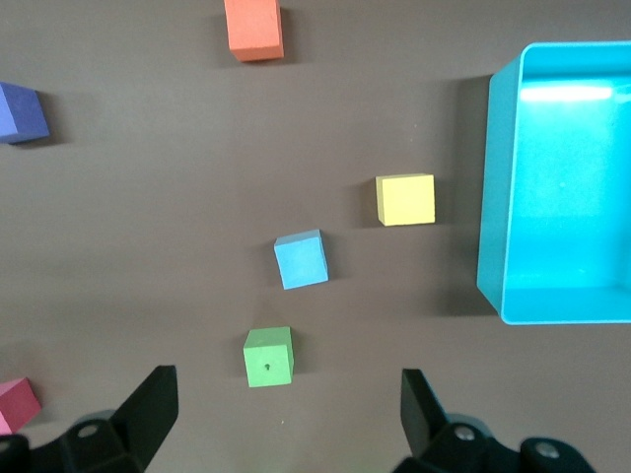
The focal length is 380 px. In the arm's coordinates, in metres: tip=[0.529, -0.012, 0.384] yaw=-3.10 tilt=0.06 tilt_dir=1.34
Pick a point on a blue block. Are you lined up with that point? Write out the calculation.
Blue block: pixel (301, 258)
Spot straight below the gripper: (311, 238)
Gap right in the image ≈ -0.013 m
Gap up in the image ≈ -0.026 m
Image right, in the arm's axes = (cos(yaw), sin(yaw)) = (cos(-3.10), sin(-3.10)) = (-0.999, -0.042)
Image up, in the arm's axes = (-sin(yaw), cos(yaw)) = (0.042, -0.999)
Move = gap right · image right + gap up · image up = -0.013 · (-0.999, -0.042) + (-0.026) · (0.042, -0.999) = (0.012, 0.027) m
New position = tip + move = (0.529, -0.012) + (0.012, 0.027) = (0.541, 0.015) m
Distance to move = √(0.012² + 0.027²) = 0.030 m
Lined up (within 0.02 m)? 0.030 ≥ 0.02, so no
